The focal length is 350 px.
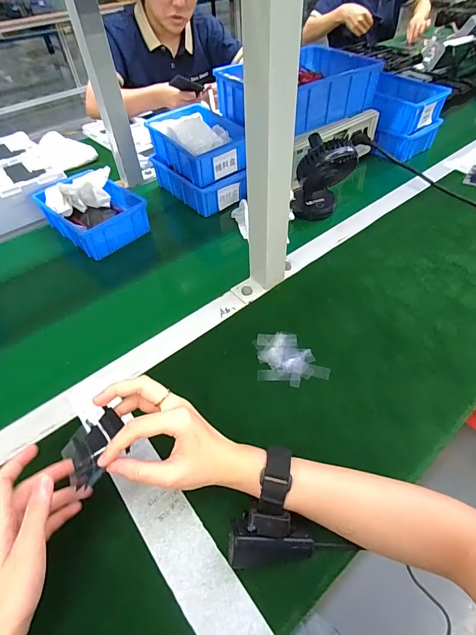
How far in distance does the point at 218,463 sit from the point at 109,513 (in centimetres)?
13.1

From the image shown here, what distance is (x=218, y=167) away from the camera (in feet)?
2.085

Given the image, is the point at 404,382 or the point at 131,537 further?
the point at 404,382

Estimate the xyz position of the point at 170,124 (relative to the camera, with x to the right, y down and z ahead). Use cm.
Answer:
(-13.1, -37.1, 66.6)

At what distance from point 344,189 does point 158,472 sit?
778 mm

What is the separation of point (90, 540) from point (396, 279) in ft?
1.698

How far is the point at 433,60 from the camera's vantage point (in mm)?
1204

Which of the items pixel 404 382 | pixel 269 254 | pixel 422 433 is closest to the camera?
pixel 422 433

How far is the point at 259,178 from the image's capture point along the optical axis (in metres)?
0.409

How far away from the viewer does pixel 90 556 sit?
0.315 meters

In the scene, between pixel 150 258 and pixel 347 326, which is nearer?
pixel 347 326

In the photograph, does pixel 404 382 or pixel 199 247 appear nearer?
pixel 404 382

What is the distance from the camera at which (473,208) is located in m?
0.639

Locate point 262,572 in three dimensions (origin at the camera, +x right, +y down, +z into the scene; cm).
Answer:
(2.1, 22.1, 30.0)

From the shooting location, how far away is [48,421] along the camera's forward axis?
40.8 cm

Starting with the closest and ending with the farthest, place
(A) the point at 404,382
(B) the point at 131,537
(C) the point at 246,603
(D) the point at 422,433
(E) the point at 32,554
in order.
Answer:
1. (E) the point at 32,554
2. (C) the point at 246,603
3. (B) the point at 131,537
4. (D) the point at 422,433
5. (A) the point at 404,382

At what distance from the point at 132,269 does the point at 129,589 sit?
0.502 meters

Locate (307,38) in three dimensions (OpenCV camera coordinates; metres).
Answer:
(0.299, -1.196, 1.482)

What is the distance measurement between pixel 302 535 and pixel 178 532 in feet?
0.387

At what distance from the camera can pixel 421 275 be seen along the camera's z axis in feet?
1.770

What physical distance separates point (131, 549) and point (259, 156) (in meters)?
0.420

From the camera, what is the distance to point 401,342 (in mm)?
459

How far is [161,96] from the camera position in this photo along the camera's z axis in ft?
3.131
